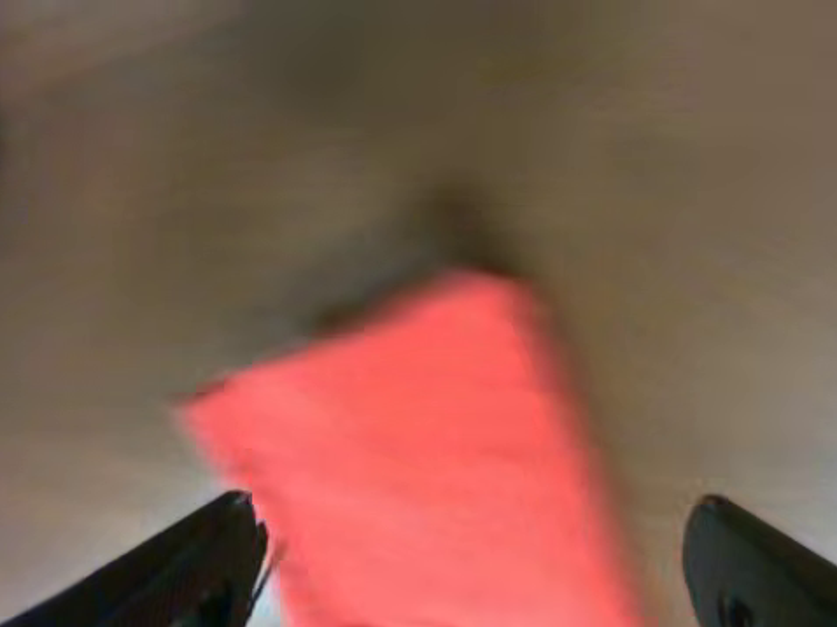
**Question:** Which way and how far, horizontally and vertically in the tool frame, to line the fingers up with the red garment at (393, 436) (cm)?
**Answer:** left: 4.2cm, then down: 11.1cm

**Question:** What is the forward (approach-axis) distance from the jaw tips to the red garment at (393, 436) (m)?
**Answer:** 0.171m

